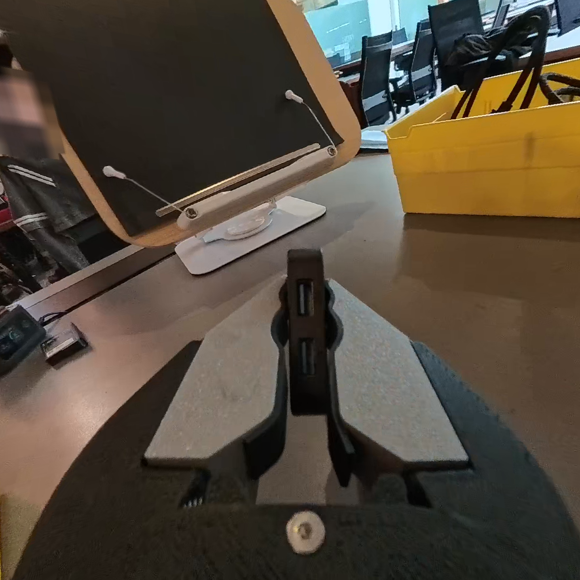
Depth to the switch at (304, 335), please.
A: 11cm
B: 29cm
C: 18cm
A
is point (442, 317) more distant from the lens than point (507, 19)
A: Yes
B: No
B
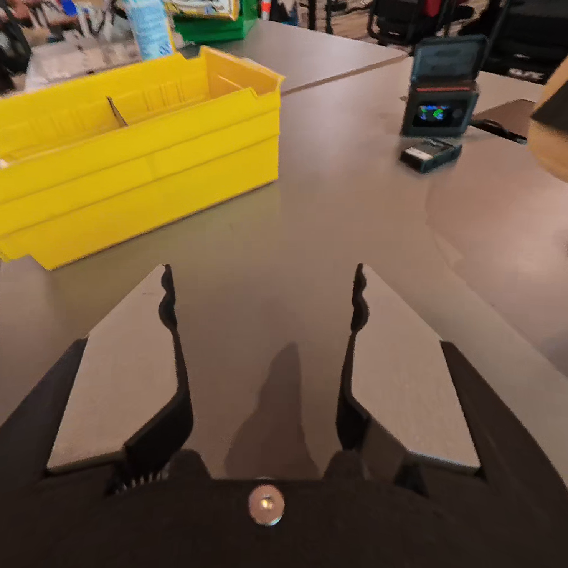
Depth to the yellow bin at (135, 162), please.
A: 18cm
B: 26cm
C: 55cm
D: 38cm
B
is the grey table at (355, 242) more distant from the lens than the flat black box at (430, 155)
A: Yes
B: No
B
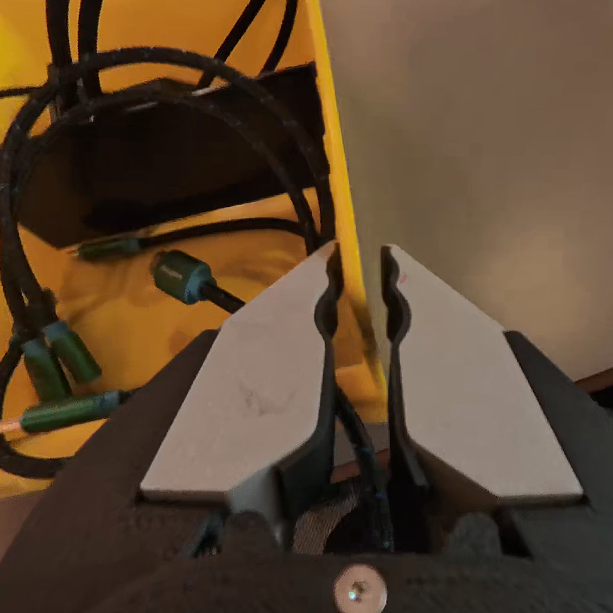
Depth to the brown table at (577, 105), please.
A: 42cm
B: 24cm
B
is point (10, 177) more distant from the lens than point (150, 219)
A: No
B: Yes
A
